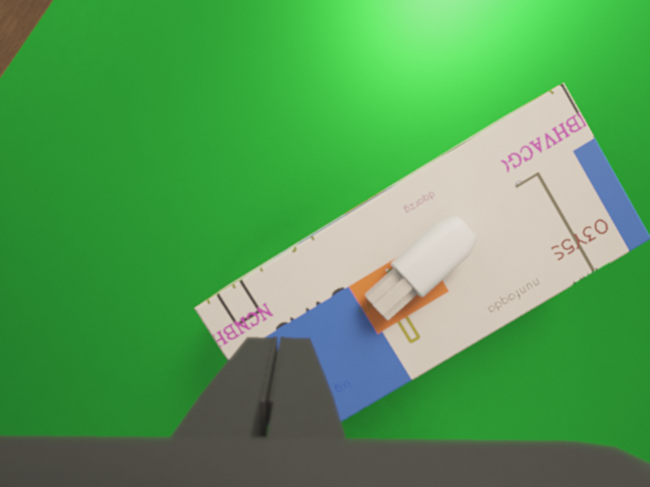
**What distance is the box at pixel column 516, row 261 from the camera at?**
15.5 cm

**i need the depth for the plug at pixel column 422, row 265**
14.1 cm

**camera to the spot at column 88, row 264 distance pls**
21.2 cm

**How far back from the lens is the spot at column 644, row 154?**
20.8 cm

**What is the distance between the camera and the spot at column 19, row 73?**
20.5 cm

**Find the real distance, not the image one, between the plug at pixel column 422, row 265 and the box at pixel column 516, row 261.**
4.2 cm

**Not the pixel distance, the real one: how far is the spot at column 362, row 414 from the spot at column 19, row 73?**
25.4 cm

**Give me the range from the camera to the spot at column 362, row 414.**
21.7 cm

